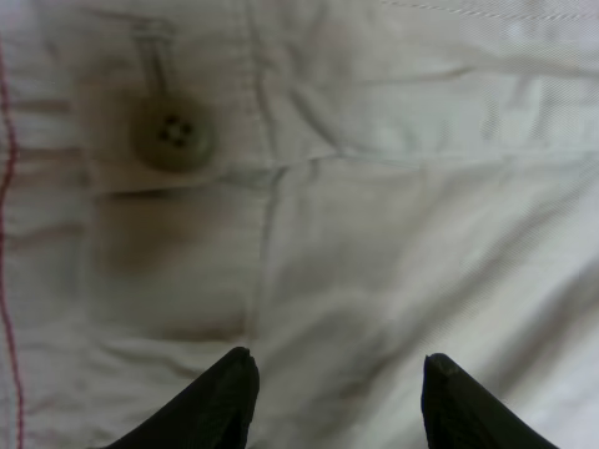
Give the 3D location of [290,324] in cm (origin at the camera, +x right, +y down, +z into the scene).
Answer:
(-0.3, 3.3, 13.3)

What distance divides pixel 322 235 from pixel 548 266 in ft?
0.282

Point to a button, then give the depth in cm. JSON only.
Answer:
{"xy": [172, 131], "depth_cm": 11.5}

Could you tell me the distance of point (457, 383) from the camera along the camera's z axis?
0.073 metres

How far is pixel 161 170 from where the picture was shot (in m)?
0.117

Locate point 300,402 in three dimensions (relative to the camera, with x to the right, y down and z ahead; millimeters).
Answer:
(0, 61, 139)

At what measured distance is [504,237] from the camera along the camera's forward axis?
0.136 meters

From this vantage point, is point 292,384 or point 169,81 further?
point 292,384

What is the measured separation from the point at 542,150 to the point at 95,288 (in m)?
0.148

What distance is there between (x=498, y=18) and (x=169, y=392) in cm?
15.2

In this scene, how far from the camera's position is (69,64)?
0.345 feet

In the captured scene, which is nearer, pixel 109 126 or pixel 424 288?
pixel 109 126

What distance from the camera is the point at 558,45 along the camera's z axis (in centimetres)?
12.0

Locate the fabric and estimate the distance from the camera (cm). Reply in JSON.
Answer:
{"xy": [464, 187], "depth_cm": 13.0}

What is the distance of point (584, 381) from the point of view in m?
0.153

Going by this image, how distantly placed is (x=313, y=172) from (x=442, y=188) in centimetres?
4.3

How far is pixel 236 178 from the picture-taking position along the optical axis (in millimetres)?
121

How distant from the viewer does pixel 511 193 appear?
0.434ft
